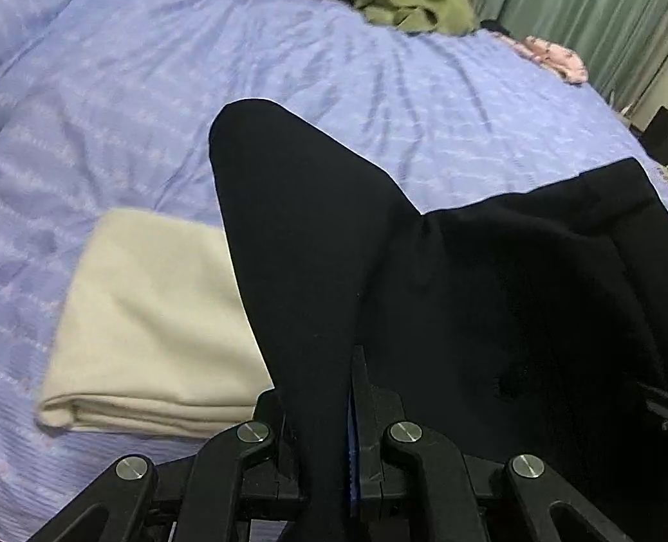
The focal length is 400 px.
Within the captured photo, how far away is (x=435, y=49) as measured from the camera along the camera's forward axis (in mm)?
990

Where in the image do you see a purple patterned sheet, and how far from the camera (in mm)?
[217,90], 615 mm

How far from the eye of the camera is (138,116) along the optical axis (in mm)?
494

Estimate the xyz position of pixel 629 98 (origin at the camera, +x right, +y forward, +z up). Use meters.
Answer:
(2.169, 2.081, 1.234)

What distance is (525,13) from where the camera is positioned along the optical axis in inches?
68.91

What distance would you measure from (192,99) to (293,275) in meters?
0.572

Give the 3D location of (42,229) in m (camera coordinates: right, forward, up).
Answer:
(-0.371, 0.402, 0.049)

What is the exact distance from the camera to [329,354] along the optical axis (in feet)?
0.330

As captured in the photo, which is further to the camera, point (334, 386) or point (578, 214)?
point (578, 214)

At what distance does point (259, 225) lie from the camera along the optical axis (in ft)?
0.390

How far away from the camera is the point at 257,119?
0.146 m

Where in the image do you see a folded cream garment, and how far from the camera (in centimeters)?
(153, 327), 36.7 centimeters

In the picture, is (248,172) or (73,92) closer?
(248,172)

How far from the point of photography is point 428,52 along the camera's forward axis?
37.58 inches

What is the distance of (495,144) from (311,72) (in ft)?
1.334

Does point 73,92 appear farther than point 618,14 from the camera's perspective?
No

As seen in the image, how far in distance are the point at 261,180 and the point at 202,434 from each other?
0.302 m

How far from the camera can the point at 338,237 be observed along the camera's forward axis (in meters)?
0.134

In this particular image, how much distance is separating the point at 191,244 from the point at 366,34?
86.5 cm
